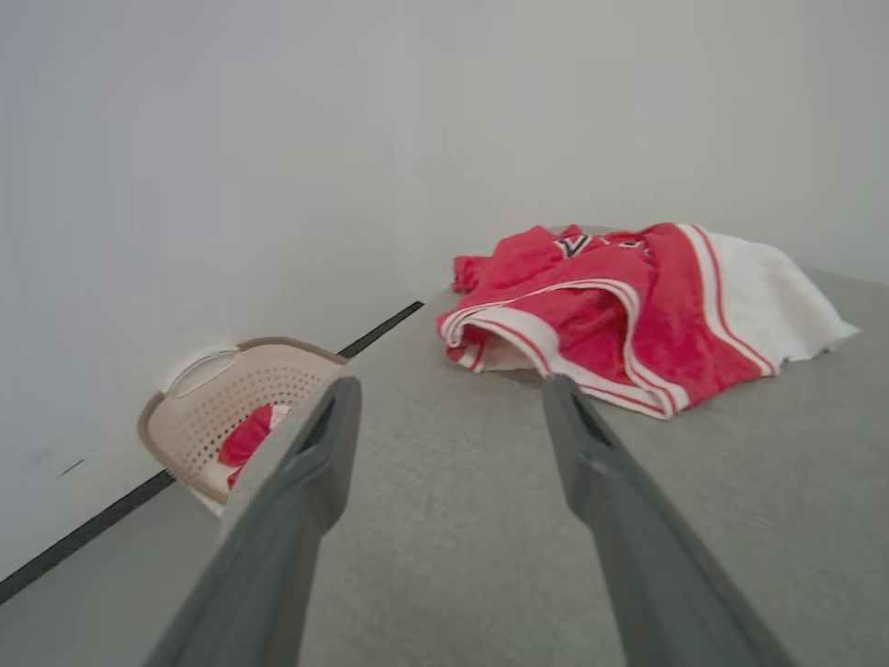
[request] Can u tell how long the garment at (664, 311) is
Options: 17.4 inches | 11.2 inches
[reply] 11.2 inches
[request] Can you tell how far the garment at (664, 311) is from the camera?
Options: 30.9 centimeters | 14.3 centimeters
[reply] 30.9 centimeters
